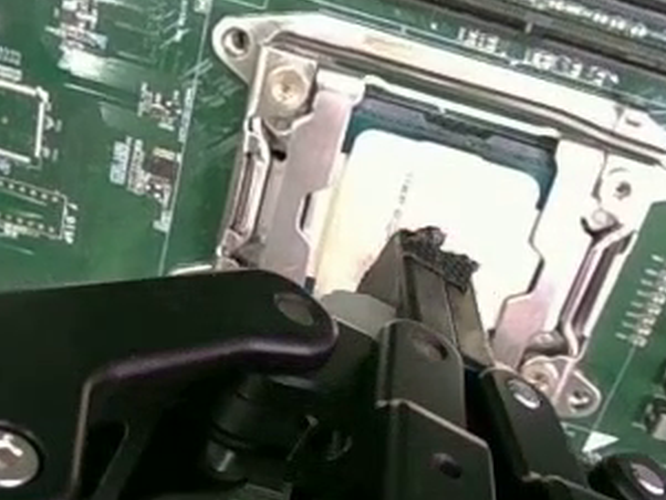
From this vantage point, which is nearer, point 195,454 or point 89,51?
point 195,454

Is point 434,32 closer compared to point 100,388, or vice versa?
point 100,388

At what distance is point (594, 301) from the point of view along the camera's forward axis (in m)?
0.186

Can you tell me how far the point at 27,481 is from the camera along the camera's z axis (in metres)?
0.071

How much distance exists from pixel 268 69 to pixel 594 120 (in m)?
0.065

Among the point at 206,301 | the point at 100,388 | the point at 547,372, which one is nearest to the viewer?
the point at 100,388

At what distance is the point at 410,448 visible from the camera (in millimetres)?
92

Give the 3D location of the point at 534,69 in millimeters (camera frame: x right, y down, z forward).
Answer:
(39, -35, 174)

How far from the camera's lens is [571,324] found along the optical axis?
18.8cm

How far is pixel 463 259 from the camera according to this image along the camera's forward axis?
0.548 feet

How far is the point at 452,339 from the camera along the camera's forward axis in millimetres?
135

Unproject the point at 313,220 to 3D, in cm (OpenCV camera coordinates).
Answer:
(-0.4, -0.6, 18.4)

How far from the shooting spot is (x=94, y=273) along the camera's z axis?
0.670 feet

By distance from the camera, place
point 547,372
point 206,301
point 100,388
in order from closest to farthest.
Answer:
point 100,388, point 206,301, point 547,372

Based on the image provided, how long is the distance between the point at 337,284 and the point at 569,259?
49 millimetres

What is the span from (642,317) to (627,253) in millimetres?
18

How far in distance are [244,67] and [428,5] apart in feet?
0.125

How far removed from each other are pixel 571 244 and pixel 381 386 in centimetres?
8.6

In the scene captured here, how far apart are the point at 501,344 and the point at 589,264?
0.083 ft

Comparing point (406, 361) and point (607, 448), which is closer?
point (406, 361)

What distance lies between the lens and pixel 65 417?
7.9 centimetres

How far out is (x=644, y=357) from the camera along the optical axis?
0.194m

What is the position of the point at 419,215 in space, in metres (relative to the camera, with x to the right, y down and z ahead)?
(0.018, -0.007, 0.180)
